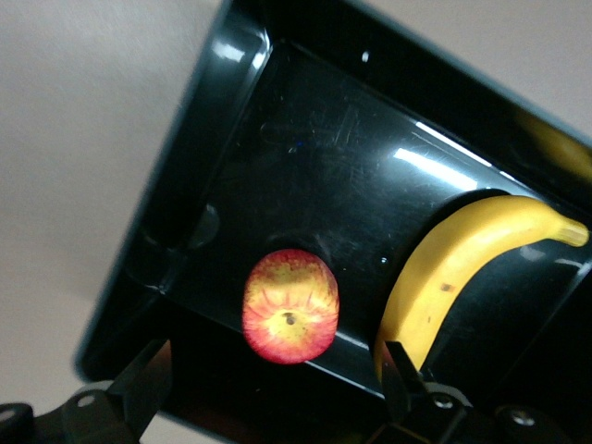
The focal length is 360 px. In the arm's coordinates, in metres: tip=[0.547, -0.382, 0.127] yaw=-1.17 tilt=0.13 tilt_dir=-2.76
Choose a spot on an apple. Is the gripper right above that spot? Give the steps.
Apple: pixel (290, 302)
Where the gripper would land: (282, 303)
Gap right in the image ≈ 0.006 m
Gap up in the image ≈ 0.001 m
Image right, in the arm's axes = (cos(yaw), sin(yaw)) = (cos(-1.17), sin(-1.17)) = (0.390, -0.921)
Image up, in the arm's axes = (-sin(yaw), cos(yaw)) = (0.921, 0.390)
Move = gap right · image right + gap up · image up = 0.006 · (0.390, -0.921) + 0.001 · (0.921, 0.390) = (0.003, -0.005) m
Target = tip + move = (0.547, -0.382) + (0.003, -0.005) = (0.550, -0.387) m
Length of the move = √(0.003² + (-0.005)²) = 0.006 m
Lined up (within 0.02 m)? 0.006 < 0.02, so yes
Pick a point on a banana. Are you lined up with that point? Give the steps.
Banana: pixel (494, 226)
Where the gripper would land: (282, 303)
Gap right in the image ≈ 0.144 m
Gap up in the image ≈ 0.041 m
Image right, in the arm's axes = (cos(yaw), sin(yaw)) = (cos(-1.17), sin(-1.17)) = (0.390, -0.921)
Image up, in the arm's axes = (-sin(yaw), cos(yaw)) = (0.921, 0.390)
Move = gap right · image right + gap up · image up = 0.144 · (0.390, -0.921) + 0.041 · (0.921, 0.390) = (0.094, -0.117) m
Target = tip + move = (0.547, -0.382) + (0.094, -0.117) = (0.641, -0.499) m
Length of the move = √(0.094² + (-0.117)²) = 0.150 m
Lined up (within 0.02 m)? 0.150 ≥ 0.02, so no
